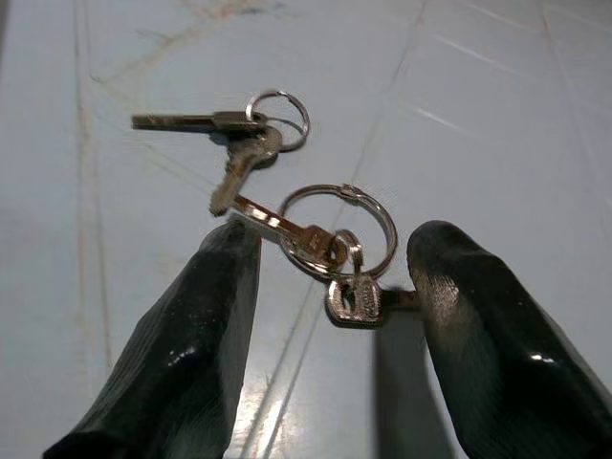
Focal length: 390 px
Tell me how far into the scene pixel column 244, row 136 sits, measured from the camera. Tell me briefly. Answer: Approximately 14.5 cm.
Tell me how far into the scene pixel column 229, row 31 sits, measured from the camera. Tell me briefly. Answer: Approximately 20.5 cm.
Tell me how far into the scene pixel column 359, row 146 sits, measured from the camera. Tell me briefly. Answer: Approximately 16.0 cm.
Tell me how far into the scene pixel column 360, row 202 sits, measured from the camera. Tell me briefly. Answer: Approximately 13.8 cm.
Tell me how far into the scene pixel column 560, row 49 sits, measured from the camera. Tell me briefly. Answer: Approximately 31.8 cm.
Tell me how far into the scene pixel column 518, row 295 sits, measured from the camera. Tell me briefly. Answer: Approximately 6.6 cm.
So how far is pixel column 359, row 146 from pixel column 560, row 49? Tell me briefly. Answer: About 27.1 cm, straight-line.
